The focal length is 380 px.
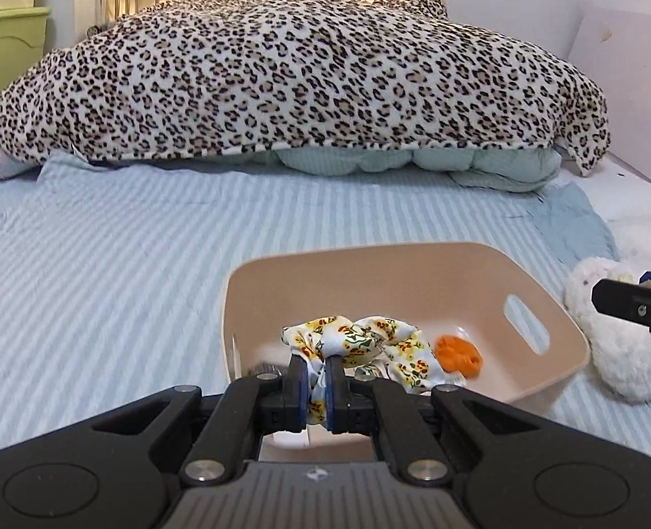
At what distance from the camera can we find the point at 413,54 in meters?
0.657

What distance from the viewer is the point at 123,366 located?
351mm

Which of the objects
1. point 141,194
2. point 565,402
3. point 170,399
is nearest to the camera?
point 170,399

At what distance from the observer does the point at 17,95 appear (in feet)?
2.055

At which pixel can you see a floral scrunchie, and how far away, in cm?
[367, 343], 14.6 cm

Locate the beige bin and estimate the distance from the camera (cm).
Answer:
(565, 343), 29.7 cm

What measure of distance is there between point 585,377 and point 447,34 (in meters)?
0.707

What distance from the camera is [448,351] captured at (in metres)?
0.396

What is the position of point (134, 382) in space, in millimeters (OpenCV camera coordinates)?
(-194, 120, 338)

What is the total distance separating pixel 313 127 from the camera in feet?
2.364

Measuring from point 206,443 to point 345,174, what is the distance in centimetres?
79.1

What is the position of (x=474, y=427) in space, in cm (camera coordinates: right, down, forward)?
(3.2, 3.5, 7.1)

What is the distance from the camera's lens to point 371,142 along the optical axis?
2.409ft

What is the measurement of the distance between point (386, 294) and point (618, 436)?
1.108 ft

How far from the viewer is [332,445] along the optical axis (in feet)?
0.641

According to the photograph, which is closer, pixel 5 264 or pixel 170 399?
pixel 170 399

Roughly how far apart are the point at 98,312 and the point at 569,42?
1761mm

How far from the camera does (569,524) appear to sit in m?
0.039

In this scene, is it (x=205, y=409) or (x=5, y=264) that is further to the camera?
(x=5, y=264)
